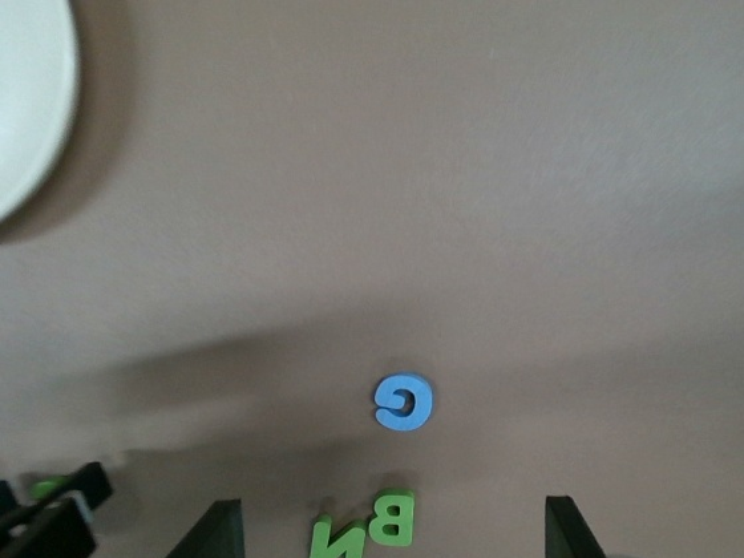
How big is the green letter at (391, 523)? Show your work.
Physical size ≈ 3.3 cm
Opposite edges: (391, 490), (391, 545)
Size in the image = 545 - 490 = 55 px
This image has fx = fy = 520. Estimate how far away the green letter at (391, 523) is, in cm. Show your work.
Depth = focal length × physical size / size in the image = 520 × 3.3 / 55 = 31.2 cm
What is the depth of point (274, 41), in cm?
26.2
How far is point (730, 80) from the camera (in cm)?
26.3
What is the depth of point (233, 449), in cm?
29.3
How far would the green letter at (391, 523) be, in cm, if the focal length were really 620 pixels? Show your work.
Depth = focal length × physical size / size in the image = 620 × 3.3 / 55 = 37.2 cm
